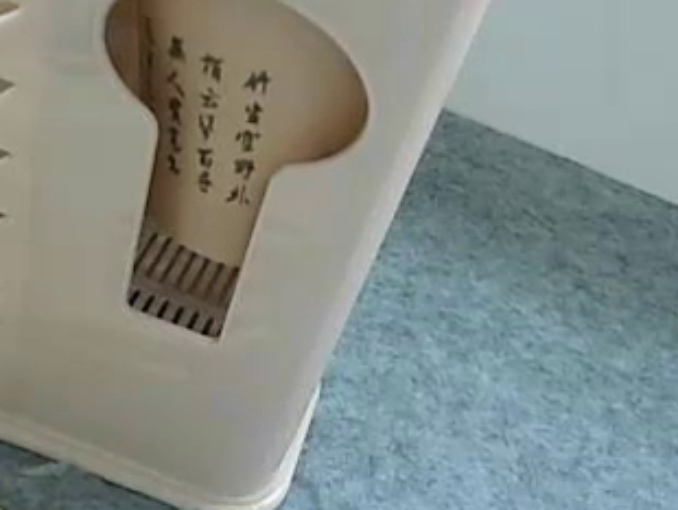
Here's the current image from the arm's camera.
Question: I want to know how far the spot at pixel (204,329) is from the camera. (Unit: centimetres)
Answer: approximately 21.6 centimeters

Question: Identify whichever of the spot at pixel (278,257) and the spot at pixel (676,198) lies farther from the camera.
Answer: the spot at pixel (676,198)

Question: I want to know how far the spot at pixel (567,416) is from the camera. (Unit: centimetres)
Answer: approximately 31.8 centimeters

Question: Camera-to-spot at pixel (364,331) range (centimetres)?
Answer: approximately 32.1 centimeters

Question: How far does the camera sit from the spot at pixel (655,290) (centimetres)?
Answer: approximately 39.4 centimeters

Question: Tell me the distance between the camera and the spot at pixel (674,333). (Unit: centimetres)
Answer: approximately 37.4 centimeters

